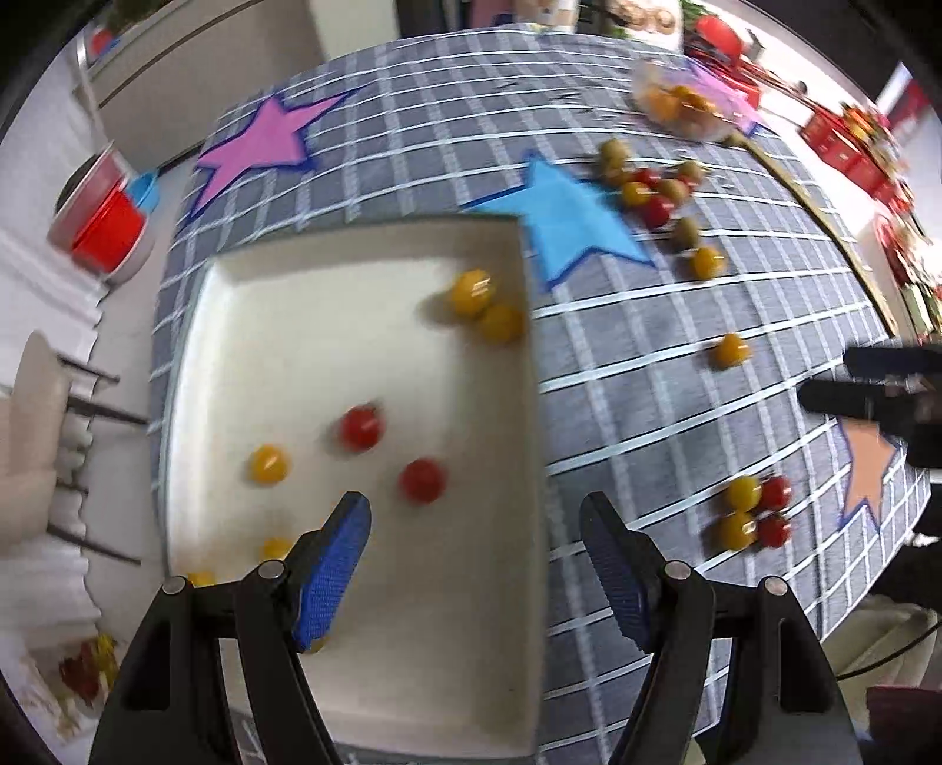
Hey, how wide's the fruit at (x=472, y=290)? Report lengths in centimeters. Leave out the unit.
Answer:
2
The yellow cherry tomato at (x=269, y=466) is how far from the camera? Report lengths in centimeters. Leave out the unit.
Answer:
17
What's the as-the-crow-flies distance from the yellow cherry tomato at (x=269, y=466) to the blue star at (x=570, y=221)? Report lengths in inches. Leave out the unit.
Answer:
9
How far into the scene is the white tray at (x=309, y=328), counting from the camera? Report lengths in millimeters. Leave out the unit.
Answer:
204
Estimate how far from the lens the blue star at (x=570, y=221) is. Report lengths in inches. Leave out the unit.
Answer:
9
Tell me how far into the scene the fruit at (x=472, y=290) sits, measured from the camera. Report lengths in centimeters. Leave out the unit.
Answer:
18
